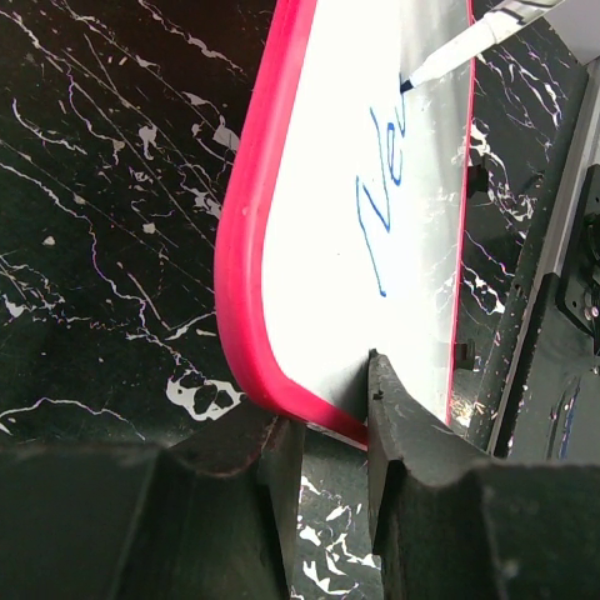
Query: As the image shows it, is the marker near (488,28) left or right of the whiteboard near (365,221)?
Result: right
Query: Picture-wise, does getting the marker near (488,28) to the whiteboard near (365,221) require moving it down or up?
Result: down
